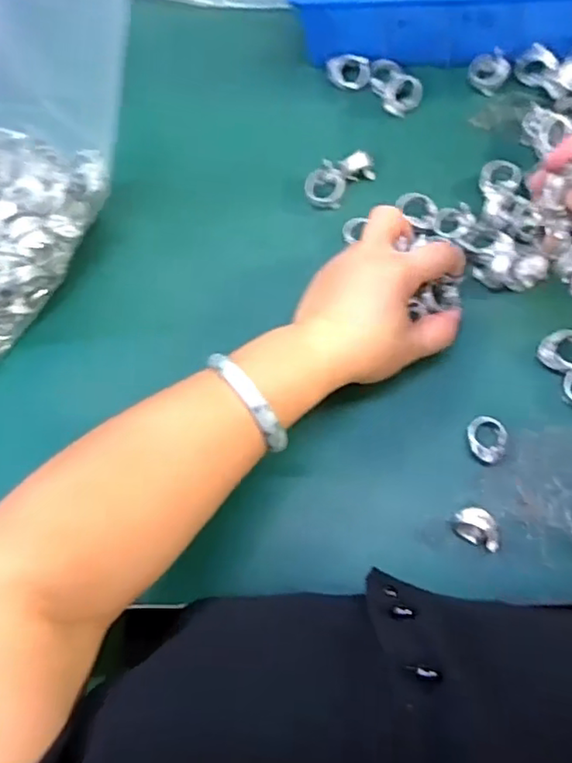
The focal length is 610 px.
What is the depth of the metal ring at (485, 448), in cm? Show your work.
Edge pixels: (486, 416), (486, 465)
True size ≈ 3.1 cm
Size in the image = 465 - 416 = 49 px
Depth = focal length × true size / size in the image = 610 × 3.1 / 49 = 38.6 cm
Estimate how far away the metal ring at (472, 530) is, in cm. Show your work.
Edge pixels: (452, 529), (498, 529)
True size ≈ 2.8 cm
Size in the image = 498 - 452 = 46 px
Depth = focal length × true size / size in the image = 610 × 2.8 / 46 = 37.1 cm
